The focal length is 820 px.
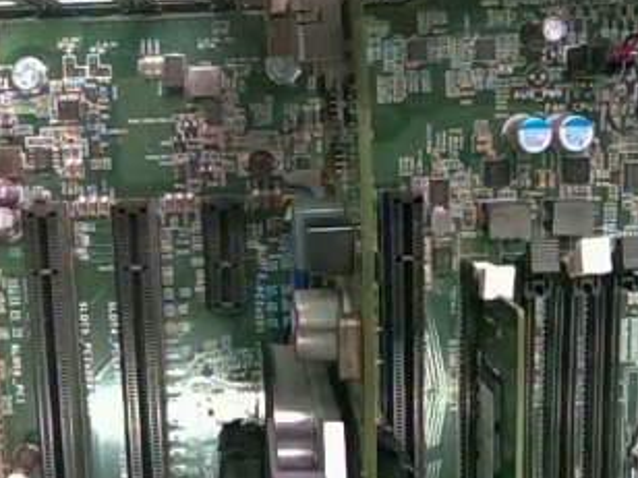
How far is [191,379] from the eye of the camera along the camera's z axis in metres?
0.195

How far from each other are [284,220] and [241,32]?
44mm

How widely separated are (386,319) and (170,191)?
5.9cm

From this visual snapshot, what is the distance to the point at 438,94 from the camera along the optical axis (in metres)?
0.189

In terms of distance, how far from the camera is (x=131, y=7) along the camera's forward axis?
17.8 centimetres

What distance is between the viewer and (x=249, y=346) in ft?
0.639

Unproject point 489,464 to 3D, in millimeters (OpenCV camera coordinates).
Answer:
(40, 53, 200)

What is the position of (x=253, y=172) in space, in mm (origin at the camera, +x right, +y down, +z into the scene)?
(-15, -15, 188)

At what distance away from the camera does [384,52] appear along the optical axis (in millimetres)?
187

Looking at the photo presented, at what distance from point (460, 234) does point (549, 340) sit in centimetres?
3.3

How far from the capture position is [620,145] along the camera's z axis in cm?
19.5

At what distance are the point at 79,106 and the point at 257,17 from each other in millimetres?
46

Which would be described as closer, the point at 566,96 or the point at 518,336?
the point at 518,336

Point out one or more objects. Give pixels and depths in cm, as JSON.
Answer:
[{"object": "green motherboard", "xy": [199, 207], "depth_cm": 18.9}]

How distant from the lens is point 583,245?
18.0 centimetres

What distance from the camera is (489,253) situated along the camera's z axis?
0.643ft
